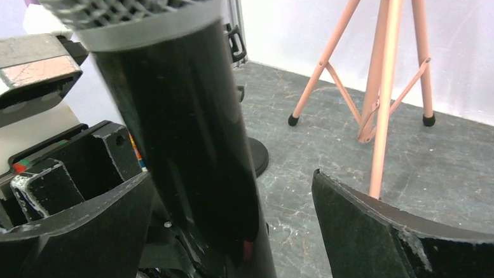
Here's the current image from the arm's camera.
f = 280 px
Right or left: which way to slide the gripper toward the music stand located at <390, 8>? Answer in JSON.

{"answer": "right"}

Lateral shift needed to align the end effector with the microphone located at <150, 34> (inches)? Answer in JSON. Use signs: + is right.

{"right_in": -0.7}

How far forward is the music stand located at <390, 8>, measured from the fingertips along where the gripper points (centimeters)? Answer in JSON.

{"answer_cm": 22.7}

